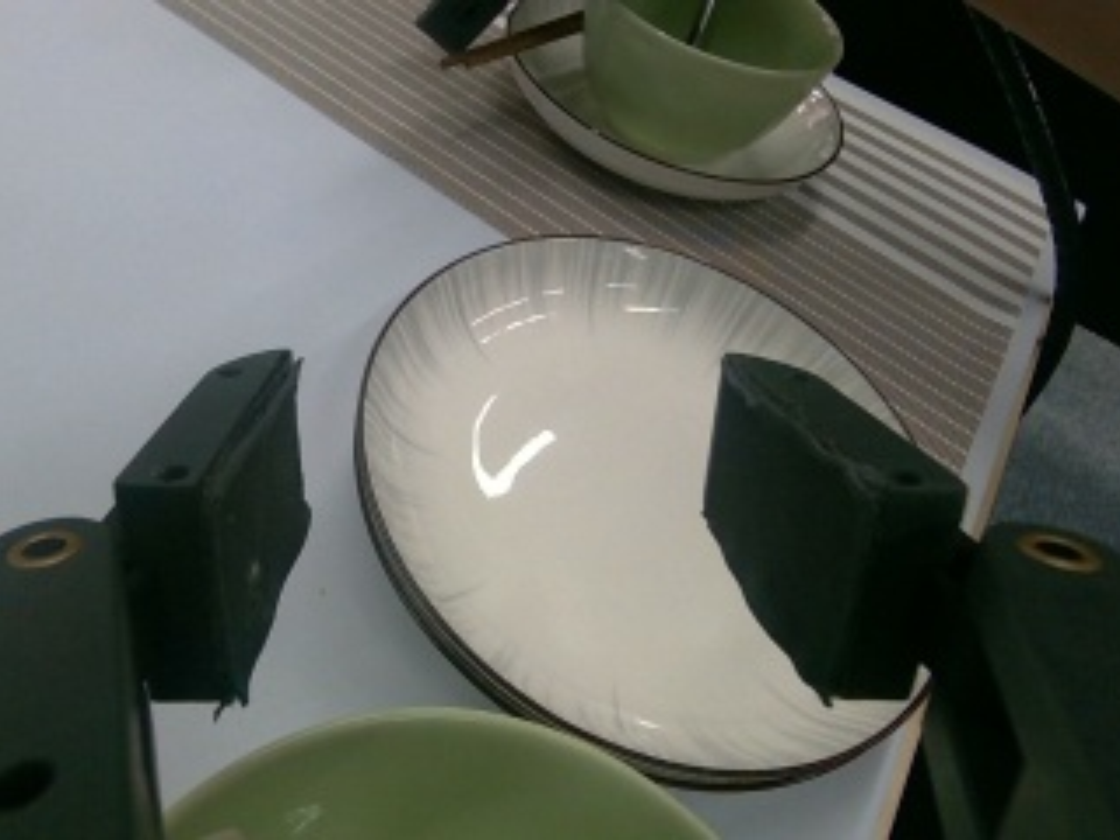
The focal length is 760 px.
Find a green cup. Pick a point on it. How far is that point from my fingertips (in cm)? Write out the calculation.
Where the fingertips would meet: pixel (524, 432), depth ~ 11.2 cm
Green cup: pixel (691, 96), depth ~ 32.9 cm
Forward = object depth - fingertip depth = 32.9 - 11.2 = 21.7 cm
Right of the fingertips ~ 9.2 cm
Down from the fingertips ~ -14.3 cm
Total distance = sqrt(forward**2 + right**2 + down**2) = sqrt(21.7**2 + 9.2**2 + (-14.3)**2) = 27.6 cm
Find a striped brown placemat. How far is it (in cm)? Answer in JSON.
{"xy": [894, 250], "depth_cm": 38.5}
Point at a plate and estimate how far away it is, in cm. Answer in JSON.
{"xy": [537, 390], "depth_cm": 26.1}
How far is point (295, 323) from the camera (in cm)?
27.5
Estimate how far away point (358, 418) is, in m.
0.207
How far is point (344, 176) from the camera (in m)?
0.330
